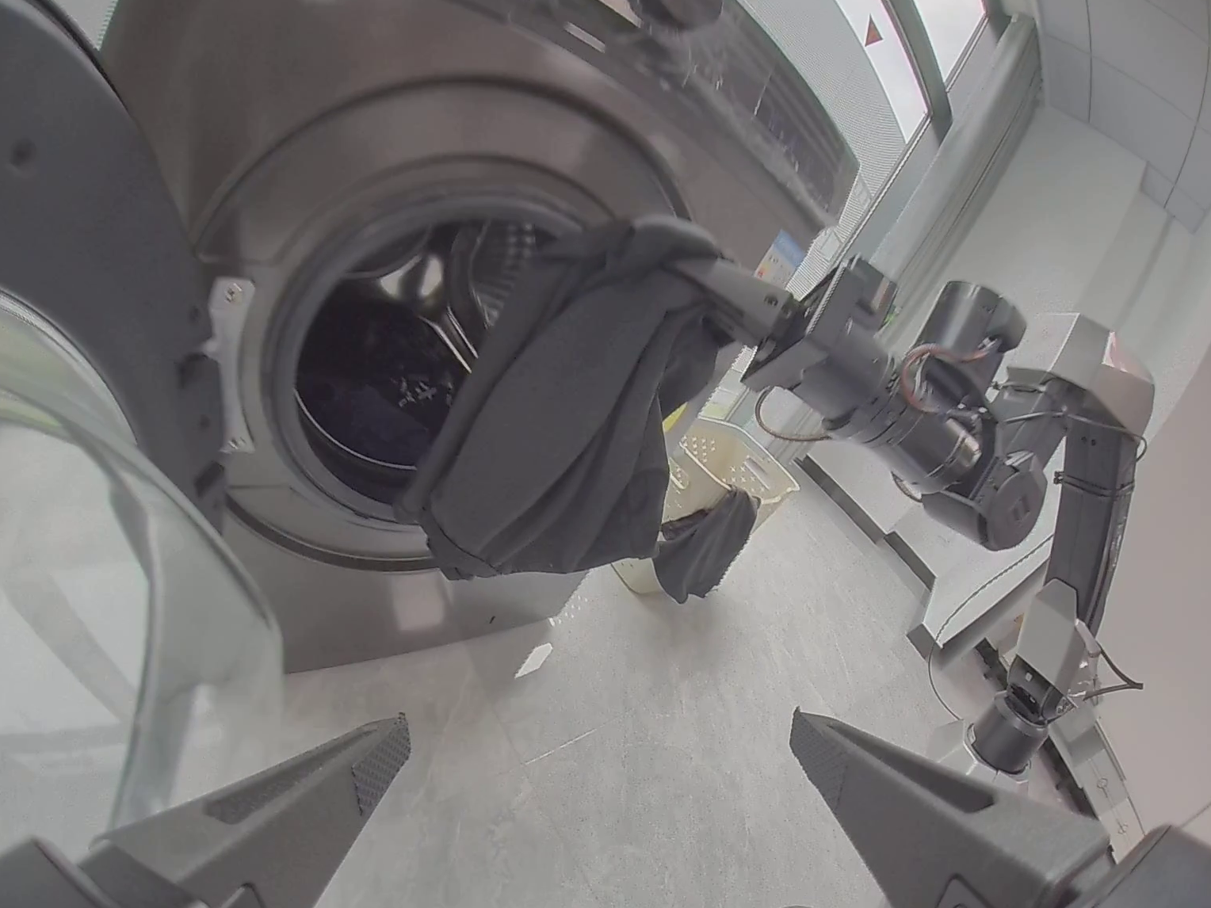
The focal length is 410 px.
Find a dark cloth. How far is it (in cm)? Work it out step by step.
Position in the image: (700, 547)
Edges: (665, 593), (734, 490)
Size in the image = sqrt((734 - 665)^2 + (593 - 490)^2) = 124 px
Actual size ≈ 24.7 cm
Depth = focal length * actual size / size in the image = 410 * 24.7 / 124 = 81.7 cm
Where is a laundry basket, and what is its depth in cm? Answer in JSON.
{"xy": [700, 475], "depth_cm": 77.5}
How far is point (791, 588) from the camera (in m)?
1.335
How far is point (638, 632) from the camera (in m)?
0.864
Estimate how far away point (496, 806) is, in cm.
49.3
